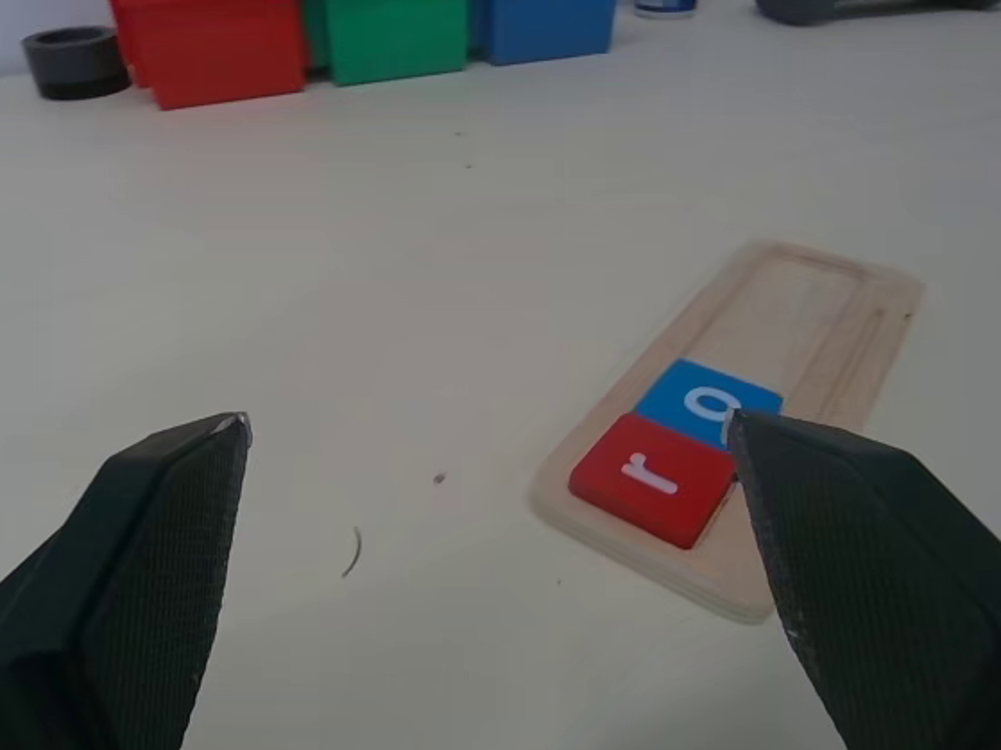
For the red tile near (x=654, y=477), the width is 0.031 meters.
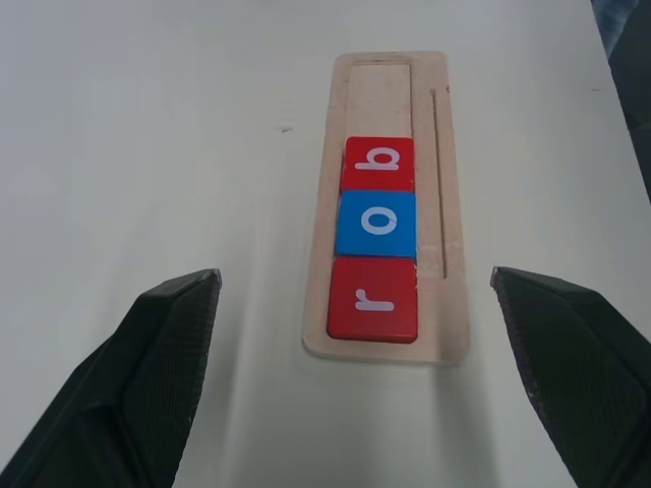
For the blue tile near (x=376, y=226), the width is 0.031 meters.
